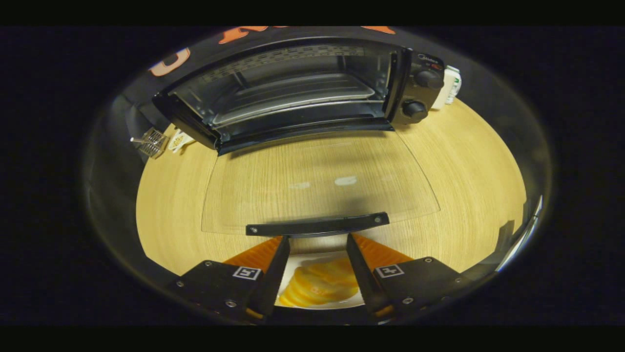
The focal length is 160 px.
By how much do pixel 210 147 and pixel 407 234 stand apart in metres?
0.33

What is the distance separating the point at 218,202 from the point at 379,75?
0.30m

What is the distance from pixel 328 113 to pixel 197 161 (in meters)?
0.28

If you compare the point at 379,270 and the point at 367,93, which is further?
the point at 367,93

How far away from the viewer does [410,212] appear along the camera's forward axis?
0.17 metres

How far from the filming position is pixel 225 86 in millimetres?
201

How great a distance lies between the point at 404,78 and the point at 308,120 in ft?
0.47

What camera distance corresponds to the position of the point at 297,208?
7.73 inches

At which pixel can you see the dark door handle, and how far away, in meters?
[318, 225], 0.143 meters

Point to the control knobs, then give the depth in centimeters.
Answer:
[415, 111], 14.9 centimeters

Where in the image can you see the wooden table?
(166, 205)

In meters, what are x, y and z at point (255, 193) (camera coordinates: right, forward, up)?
(-0.086, 0.213, -0.018)

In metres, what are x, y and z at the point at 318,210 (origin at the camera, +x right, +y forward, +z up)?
(0.002, 0.191, -0.040)

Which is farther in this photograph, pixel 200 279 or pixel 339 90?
pixel 339 90

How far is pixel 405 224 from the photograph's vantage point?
16.7 centimetres

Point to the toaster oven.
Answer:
[293,92]

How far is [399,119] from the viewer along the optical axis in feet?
0.59

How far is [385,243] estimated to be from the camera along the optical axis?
0.533 feet

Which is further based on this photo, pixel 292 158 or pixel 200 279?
pixel 292 158

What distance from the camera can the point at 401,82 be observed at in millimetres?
120

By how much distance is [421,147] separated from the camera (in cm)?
20.2
